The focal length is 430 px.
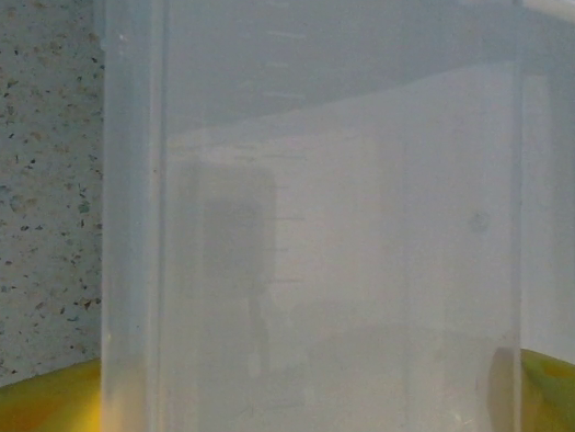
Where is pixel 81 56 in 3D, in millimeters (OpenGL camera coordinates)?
(-82, 64, -173)

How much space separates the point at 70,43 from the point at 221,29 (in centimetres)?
6.2

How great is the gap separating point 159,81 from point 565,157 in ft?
0.817

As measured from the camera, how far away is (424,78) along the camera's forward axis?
21.8cm

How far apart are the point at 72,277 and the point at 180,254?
0.139ft

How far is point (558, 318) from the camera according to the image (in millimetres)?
255

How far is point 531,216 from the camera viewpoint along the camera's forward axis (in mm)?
256

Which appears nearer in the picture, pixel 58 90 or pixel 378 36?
pixel 58 90

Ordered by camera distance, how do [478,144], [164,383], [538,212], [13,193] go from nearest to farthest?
[13,193] → [164,383] → [478,144] → [538,212]

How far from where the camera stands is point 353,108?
209mm

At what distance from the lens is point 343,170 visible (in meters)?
0.209

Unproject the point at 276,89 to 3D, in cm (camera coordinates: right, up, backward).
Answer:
(-0.5, 5.9, -20.1)

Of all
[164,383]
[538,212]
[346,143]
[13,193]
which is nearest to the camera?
[13,193]

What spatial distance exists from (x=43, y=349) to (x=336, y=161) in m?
0.147

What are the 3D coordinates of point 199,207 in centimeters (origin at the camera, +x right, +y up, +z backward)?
(-3.8, 0.4, -19.0)

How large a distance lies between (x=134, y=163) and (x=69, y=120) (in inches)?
1.14

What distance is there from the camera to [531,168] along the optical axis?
0.257 metres

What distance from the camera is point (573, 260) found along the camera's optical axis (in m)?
0.260

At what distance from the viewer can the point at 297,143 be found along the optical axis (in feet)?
0.669

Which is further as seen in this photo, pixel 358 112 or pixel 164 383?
pixel 358 112

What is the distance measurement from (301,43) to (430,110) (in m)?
0.075

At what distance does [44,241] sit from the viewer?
0.168 m
